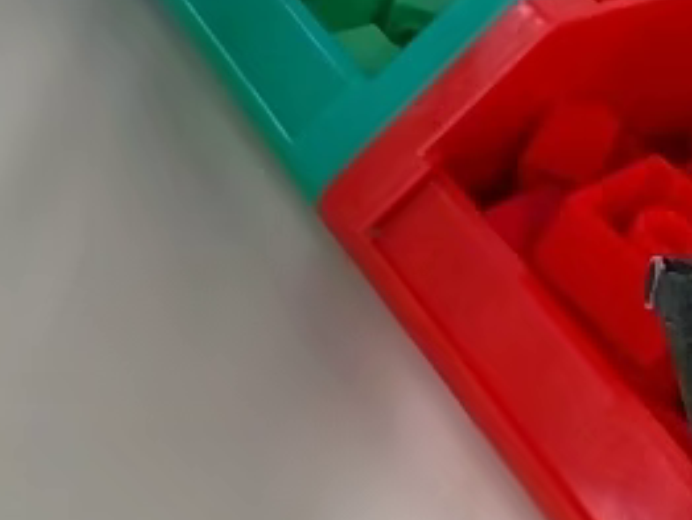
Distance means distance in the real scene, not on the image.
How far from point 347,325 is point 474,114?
65 millimetres

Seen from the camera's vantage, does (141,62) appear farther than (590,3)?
Yes

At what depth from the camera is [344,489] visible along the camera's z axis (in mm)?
229

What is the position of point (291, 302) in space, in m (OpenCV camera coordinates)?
(-0.014, 0.010, 0.258)

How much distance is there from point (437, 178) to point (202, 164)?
80mm

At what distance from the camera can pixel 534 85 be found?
0.223m

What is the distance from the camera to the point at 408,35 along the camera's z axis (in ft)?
0.907

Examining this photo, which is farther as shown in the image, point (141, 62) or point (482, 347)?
point (141, 62)

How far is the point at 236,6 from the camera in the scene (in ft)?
0.837

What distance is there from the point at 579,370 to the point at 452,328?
0.027 meters

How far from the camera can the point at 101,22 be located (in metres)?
0.298

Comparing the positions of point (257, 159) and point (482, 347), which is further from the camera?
point (257, 159)

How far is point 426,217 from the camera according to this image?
0.221 meters

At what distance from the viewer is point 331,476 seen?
23.1cm

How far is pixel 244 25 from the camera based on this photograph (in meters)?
0.253

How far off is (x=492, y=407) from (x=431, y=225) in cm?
3.9

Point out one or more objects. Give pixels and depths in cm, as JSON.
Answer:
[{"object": "blocks", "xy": [622, 225], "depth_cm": 20.9}]

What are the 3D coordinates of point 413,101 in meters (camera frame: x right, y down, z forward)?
(0.014, -0.034, 0.222)
